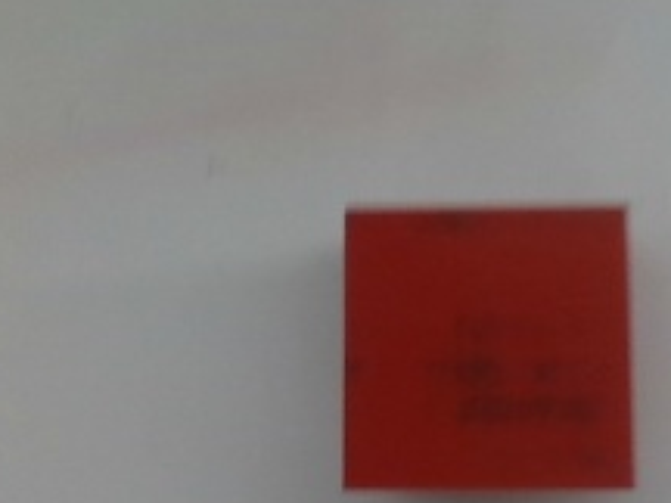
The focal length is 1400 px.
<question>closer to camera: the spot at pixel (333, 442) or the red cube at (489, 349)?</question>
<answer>The red cube at (489, 349)</answer>
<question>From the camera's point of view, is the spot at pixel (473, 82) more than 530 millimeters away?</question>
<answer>No</answer>
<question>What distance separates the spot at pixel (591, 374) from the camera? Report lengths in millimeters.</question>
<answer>257 millimeters</answer>
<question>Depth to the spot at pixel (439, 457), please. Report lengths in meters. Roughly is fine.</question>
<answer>0.26 meters</answer>
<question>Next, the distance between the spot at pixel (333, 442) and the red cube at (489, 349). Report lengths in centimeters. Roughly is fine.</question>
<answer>5 centimeters</answer>
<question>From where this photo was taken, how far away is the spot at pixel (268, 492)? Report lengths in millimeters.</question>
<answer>300 millimeters</answer>
